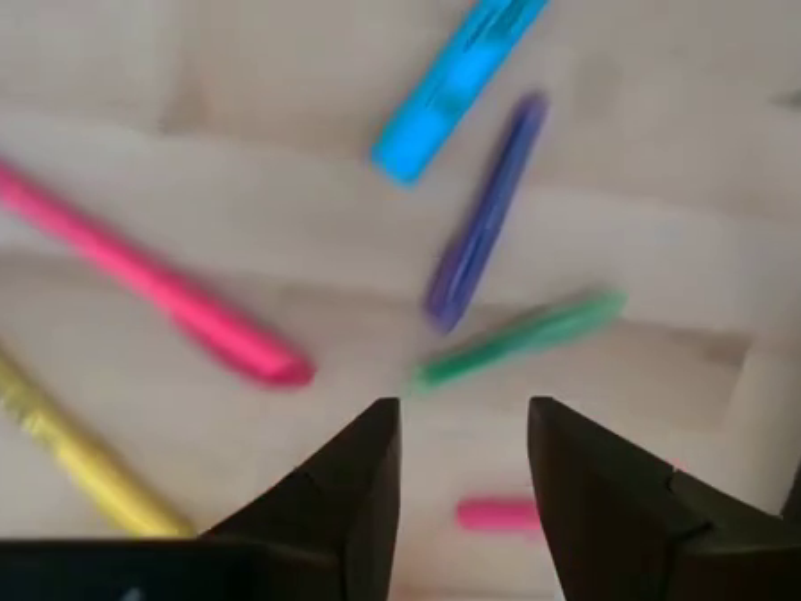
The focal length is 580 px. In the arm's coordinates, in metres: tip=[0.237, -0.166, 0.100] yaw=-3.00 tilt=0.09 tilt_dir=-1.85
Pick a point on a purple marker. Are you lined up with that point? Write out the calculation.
Purple marker: pixel (469, 251)
Going straight down, the gripper lands at: (432, 300)
Offset right in the picture ≈ 0.014 m
Offset up in the picture ≈ 0.018 m
Picture right, in the arm's axes = (cos(yaw), sin(yaw)) = (cos(-3.00), sin(-3.00)) = (-0.990, -0.141)
Picture up, in the arm's axes = (-sin(yaw), cos(yaw)) = (0.141, -0.990)
Move = offset right · picture right + offset up · picture up = 0.014 · (-0.990, -0.141) + 0.018 · (0.141, -0.990) = (-0.011, -0.020) m
Target = tip + move = (0.237, -0.166) + (-0.011, -0.020) = (0.226, -0.186) m
Length of the move = √((-0.011)² + (-0.020)²) = 0.023 m
Lined up (within 0.02 m)? 0.023 ≥ 0.02, so no
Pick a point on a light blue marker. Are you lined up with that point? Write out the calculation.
Light blue marker: pixel (430, 115)
Going straight down, the gripper lands at: (432, 300)
Offset right in the picture ≈ -0.002 m
Offset up in the picture ≈ 0.064 m
Picture right, in the arm's axes = (cos(yaw), sin(yaw)) = (cos(-3.00), sin(-3.00)) = (-0.990, -0.141)
Picture up, in the arm's axes = (-sin(yaw), cos(yaw)) = (0.141, -0.990)
Move = offset right · picture right + offset up · picture up = -0.002 · (-0.990, -0.141) + 0.064 · (0.141, -0.990) = (0.011, -0.063) m
Target = tip + move = (0.237, -0.166) + (0.011, -0.063) = (0.248, -0.229) m
Length of the move = √(0.011² + (-0.063)²) = 0.064 m
Lined up (within 0.02 m)? 0.064 ≥ 0.02, so no
